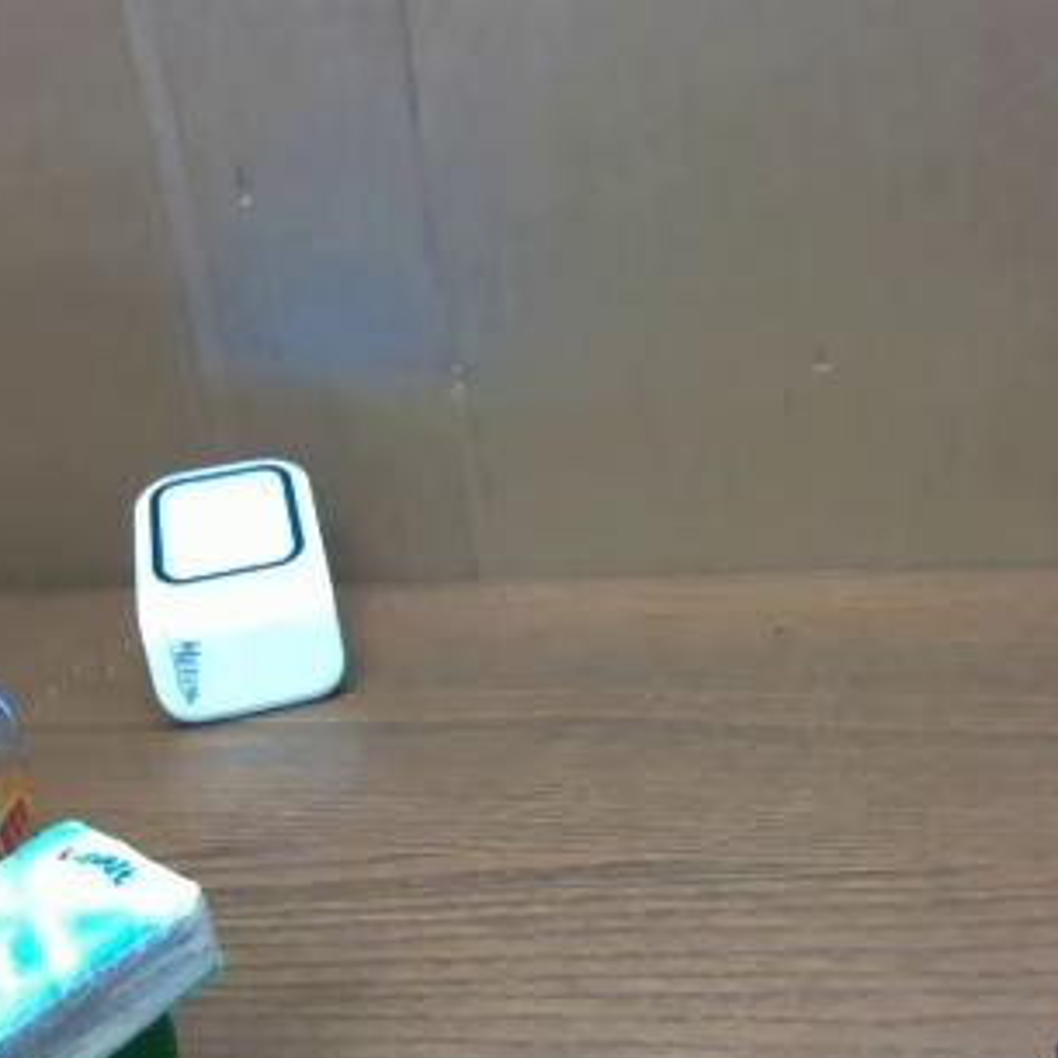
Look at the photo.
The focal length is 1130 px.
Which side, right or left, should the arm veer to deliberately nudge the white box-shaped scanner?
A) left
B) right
A
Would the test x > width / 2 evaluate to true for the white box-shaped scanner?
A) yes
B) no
B
